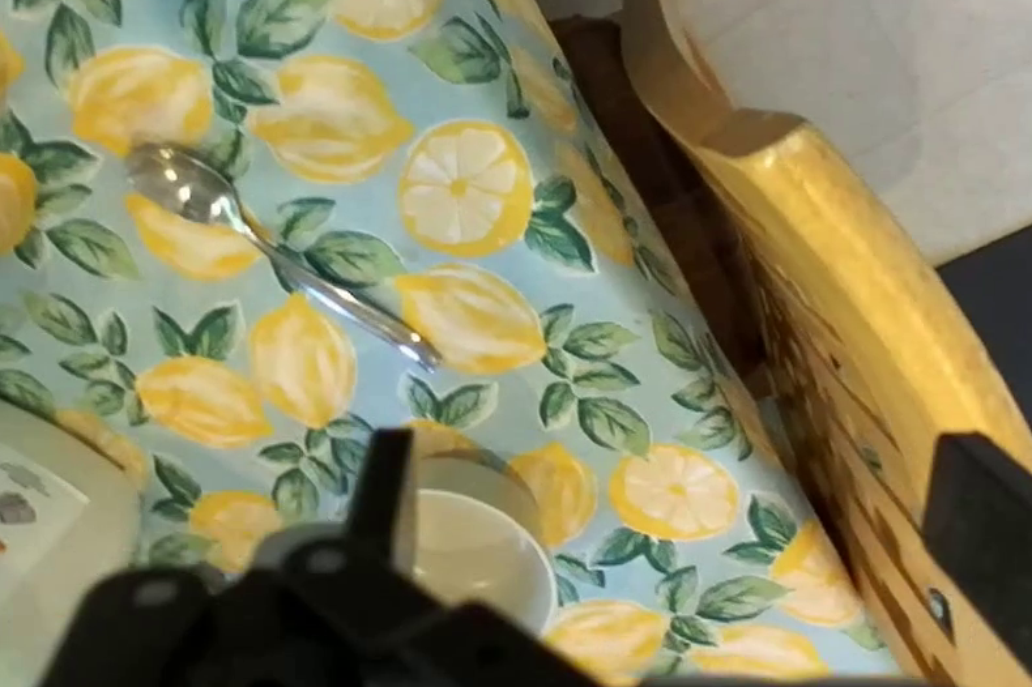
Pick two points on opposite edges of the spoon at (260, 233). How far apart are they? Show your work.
Real size ≈ 20.6 cm
Edges: (132, 149), (435, 348)
Size in the image = √((435 − 132)² + (348 − 149)²) = 363 px
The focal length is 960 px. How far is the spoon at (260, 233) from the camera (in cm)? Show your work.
Distance = focal length × real size / size in the image = 960 × 20.6 / 363 = 54.5 cm
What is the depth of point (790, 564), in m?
0.617
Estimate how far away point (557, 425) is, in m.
0.589
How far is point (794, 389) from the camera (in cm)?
72.2
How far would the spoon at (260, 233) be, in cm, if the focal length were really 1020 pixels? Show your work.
Distance = focal length × real size / size in the image = 1020 × 20.6 / 363 = 57.9 cm
